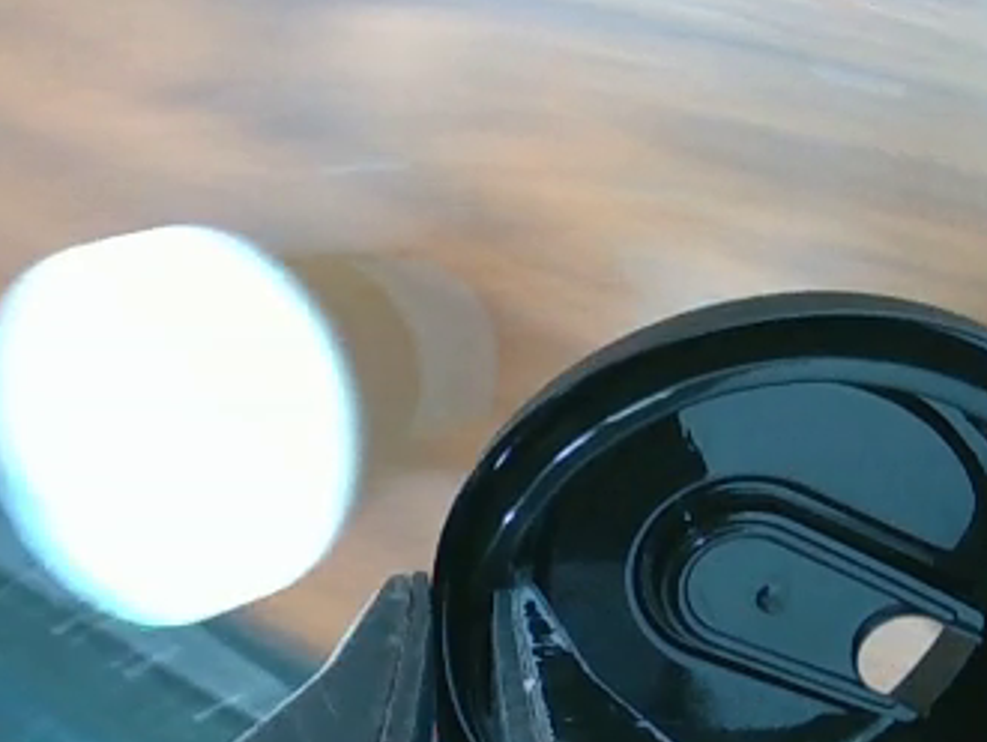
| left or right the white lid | Left. |
